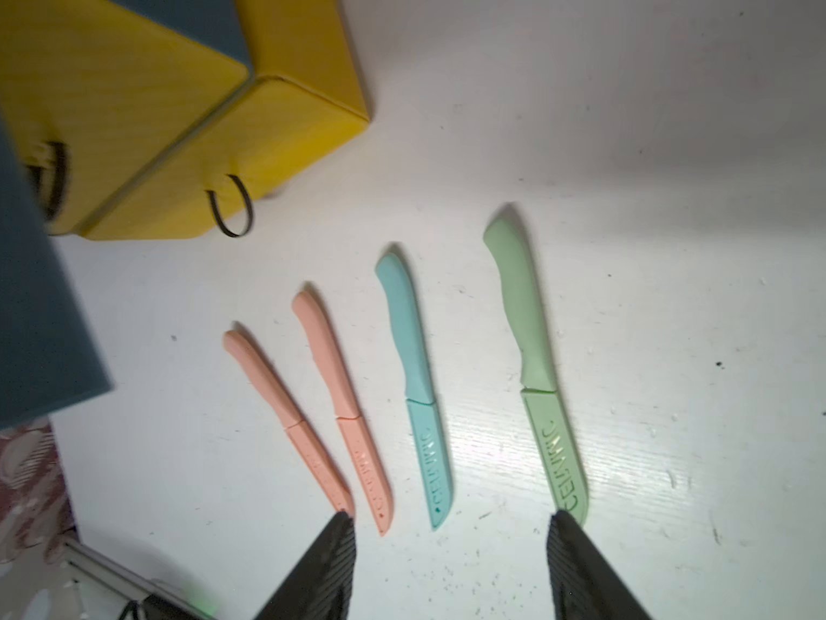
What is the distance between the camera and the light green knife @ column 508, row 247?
Close to 189 mm.
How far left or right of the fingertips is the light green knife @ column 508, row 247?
About 31 mm right, I think.
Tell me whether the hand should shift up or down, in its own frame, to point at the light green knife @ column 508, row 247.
You'd move up.
